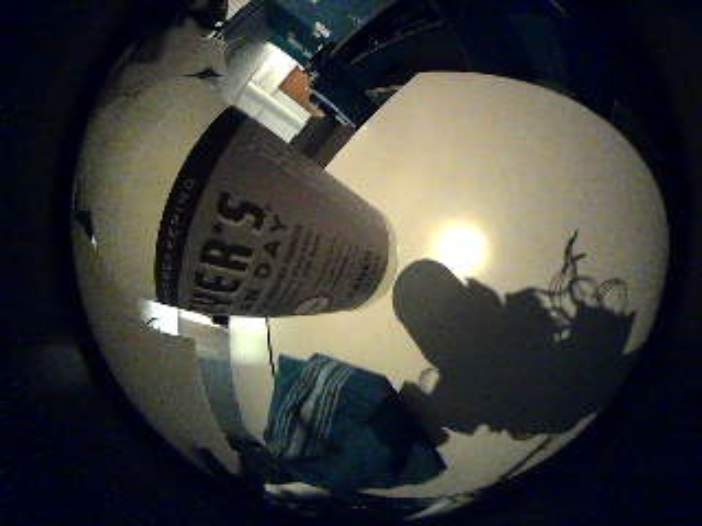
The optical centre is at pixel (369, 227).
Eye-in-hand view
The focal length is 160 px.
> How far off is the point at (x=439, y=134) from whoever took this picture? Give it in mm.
256
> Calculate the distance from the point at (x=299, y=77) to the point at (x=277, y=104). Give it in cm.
115.4
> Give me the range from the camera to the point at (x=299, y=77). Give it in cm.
401.1
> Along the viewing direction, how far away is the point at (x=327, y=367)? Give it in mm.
173
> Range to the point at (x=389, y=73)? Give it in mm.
1423
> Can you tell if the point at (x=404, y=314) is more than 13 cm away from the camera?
yes
